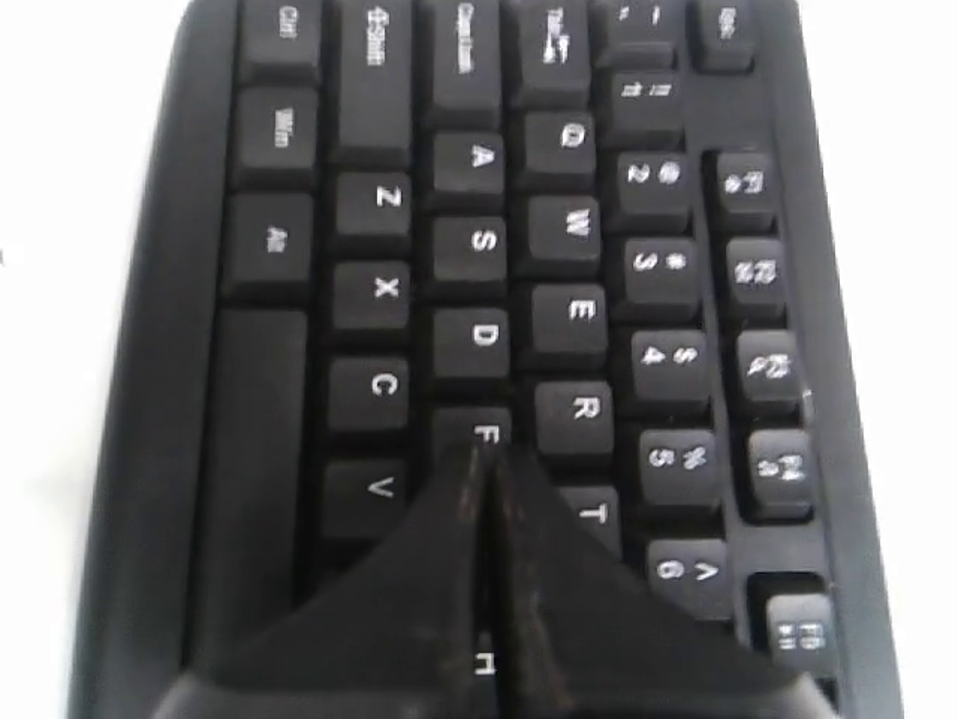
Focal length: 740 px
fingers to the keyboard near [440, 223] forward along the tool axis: 4.3 cm.
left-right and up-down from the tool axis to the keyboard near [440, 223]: 0.8 cm left, then 4.2 cm up.
